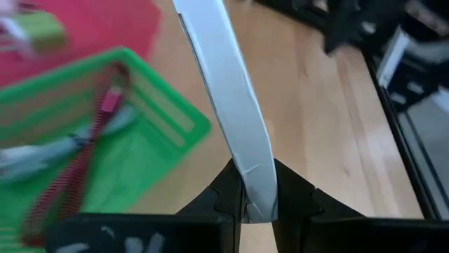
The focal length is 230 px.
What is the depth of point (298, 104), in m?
0.342
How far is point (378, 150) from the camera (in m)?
0.352
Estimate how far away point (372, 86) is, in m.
0.462
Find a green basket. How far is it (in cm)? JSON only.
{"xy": [151, 140], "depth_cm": 22.6}
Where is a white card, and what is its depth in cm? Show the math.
Pixel: (228, 98)
Edges: (215, 113), (256, 99)
Span in the image = sqrt((256 - 215)^2 + (113 - 99)^2) = 43 px
Real span: about 1.4 cm
Distance from the camera = focal length * real span / span in the image = 230 * 1.4 / 43 = 7.5 cm
